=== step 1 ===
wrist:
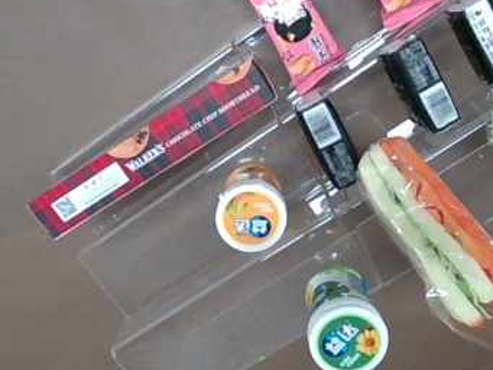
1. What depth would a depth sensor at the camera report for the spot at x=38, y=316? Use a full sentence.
The spot at x=38, y=316 is at a depth of 65.0 cm.
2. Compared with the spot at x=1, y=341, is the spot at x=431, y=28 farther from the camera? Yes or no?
no
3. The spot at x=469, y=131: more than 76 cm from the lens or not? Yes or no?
no
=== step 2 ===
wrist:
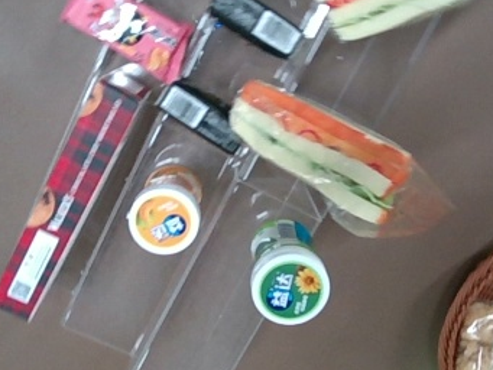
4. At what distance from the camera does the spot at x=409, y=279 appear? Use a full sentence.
Seen from the camera, the spot at x=409, y=279 lies at a depth of 63.9 cm.
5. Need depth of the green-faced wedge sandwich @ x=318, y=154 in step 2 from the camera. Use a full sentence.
The distance between the lens and the green-faced wedge sandwich @ x=318, y=154 in step 2 is 37.7 cm.
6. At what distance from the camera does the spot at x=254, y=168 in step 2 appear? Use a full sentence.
The distance from the camera to the spot at x=254, y=168 in step 2 is 51.6 cm.
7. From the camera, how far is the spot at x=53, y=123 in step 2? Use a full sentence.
The spot at x=53, y=123 in step 2 is at a depth of 58.7 cm.
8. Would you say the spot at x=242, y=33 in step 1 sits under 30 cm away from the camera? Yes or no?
no
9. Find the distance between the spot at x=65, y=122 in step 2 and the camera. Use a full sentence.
The camera depth at the spot at x=65, y=122 in step 2 is 58.7 cm.
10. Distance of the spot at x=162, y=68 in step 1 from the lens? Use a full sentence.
The spot at x=162, y=68 in step 1 appears at a camera distance of 57.5 cm.
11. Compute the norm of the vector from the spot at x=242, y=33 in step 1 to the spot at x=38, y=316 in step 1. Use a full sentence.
The distance of the spot at x=242, y=33 in step 1 from the spot at x=38, y=316 in step 1 is about 39.7 cm.
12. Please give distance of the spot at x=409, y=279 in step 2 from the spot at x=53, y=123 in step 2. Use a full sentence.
The segment joining the spot at x=409, y=279 in step 2 and the spot at x=53, y=123 in step 2 has a length of 43.0 cm.
